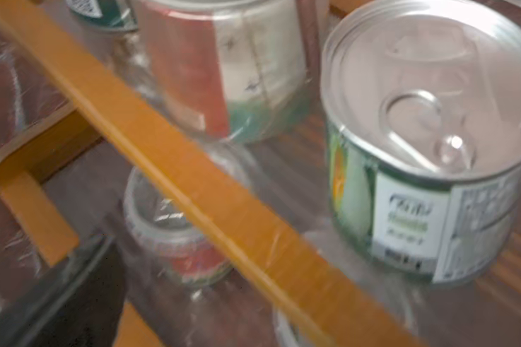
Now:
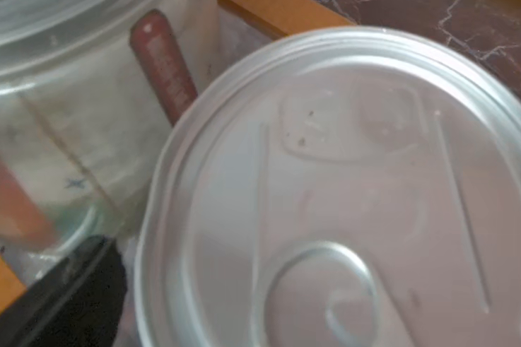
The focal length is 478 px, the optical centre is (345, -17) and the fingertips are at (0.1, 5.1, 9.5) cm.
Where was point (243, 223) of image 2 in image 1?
[369, 82]
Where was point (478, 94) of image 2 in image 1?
[496, 30]
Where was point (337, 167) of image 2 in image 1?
[417, 62]
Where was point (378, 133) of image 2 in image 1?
[439, 48]
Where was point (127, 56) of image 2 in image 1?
[293, 5]
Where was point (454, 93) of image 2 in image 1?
[482, 30]
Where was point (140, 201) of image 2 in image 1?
[281, 109]
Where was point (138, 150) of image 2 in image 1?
[287, 68]
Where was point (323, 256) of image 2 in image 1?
[413, 98]
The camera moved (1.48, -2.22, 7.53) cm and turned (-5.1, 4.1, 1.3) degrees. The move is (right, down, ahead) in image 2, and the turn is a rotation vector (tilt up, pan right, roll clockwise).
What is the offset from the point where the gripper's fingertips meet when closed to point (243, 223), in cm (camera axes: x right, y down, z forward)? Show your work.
Match in image 1: (369, 82)
Lens distortion: small
Corrected for the turn = (369, 82) rotated by (5.1, -4.1, -1.3) degrees = (336, 38)
Parallax in y = 38 - 223 = -185 px
Pixels from centre = 38 - (-17) = 55 px
Depth = (focal length · move down - pixels from centre · move ahead) / parallax = (478 · (-2.22) - 55 · 7.53) / (-185) = (-1061.16 - 414.15) / (-185) = -1475.31 / (-185) = 8.0 cm
Right of the camera ≈ -1.7 cm
Down from the camera ≈ 3.7 cm
Offset = (right, down, depth) - fingertips = (-1.7, 3.7, 8.0) - (0.1, 5.1, 9.5) = (-1.8, -1.4, -1.5) cm
Between the fingers? no
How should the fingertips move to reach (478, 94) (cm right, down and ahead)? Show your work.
Match in image 1: (496, 30)
Lens distortion: small
Corrected for the turn = (496, 30) rotated by (5.1, -4.1, -1.3) degrees = (459, -16)
Parallax in y = -16 - 94 = -110 px
Pixels from centre = -16 - (-17) = 1 px
Depth = (focal length · move down - pixels from centre · move ahead) / parallax = (478 · (-2.22) - 1 · 7.53) / (-110) = (-1061.16 - 7.53) / (-110) = -1068.69 / (-110) = 9.7 cm
Right of the camera ≈ 2.7 cm
Down from the camera ≈ 2.1 cm
Offset = (right, down, depth) - fingertips = (2.7, 2.1, 9.7) - (0.1, 5.1, 9.5) = (2.6, -3.0, 0.2) cm
Between the fingers? no
